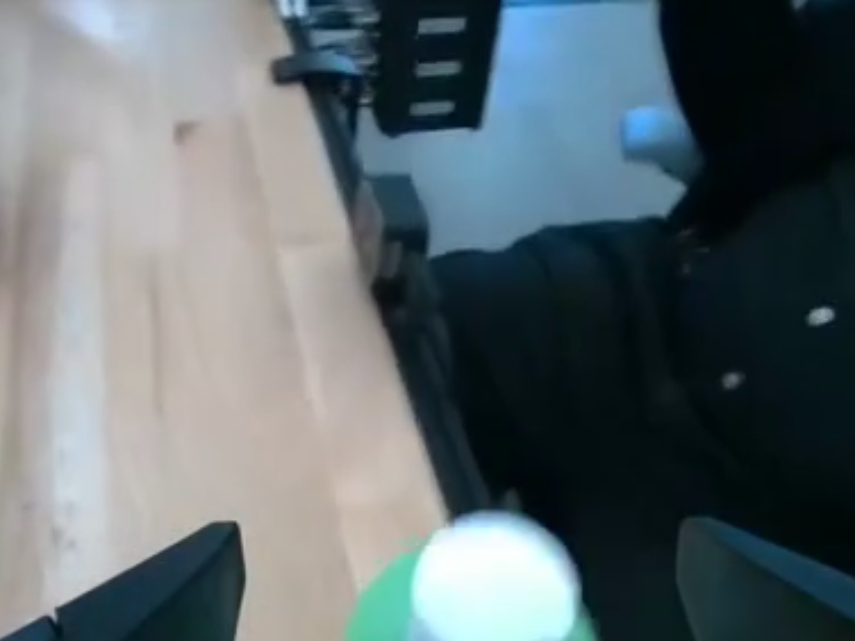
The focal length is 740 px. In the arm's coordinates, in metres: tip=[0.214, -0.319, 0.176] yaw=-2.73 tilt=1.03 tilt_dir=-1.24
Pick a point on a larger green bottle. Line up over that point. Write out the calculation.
Larger green bottle: at (469, 635)
Going straight down, the gripper lands at: (416, 637)
Gap right in the image ≈ 0.010 m
Gap up in the image ≈ 0.000 m
Image right, in the arm's axes = (cos(yaw), sin(yaw)) = (cos(-2.73), sin(-2.73)) = (-0.916, -0.400)
Image up, in the arm's axes = (-sin(yaw), cos(yaw)) = (0.400, -0.916)
Move = gap right · image right + gap up · image up = 0.010 · (-0.916, -0.400) + 0.000 · (0.400, -0.916) = (-0.009, -0.004) m
Goal = tip + move = (0.214, -0.319) + (-0.009, -0.004) = (0.205, -0.323) m
Length of the move = √((-0.009)² + (-0.004)²) = 0.010 m
Lined up already (within 0.02 m)? 0.010 < 0.02, so yes
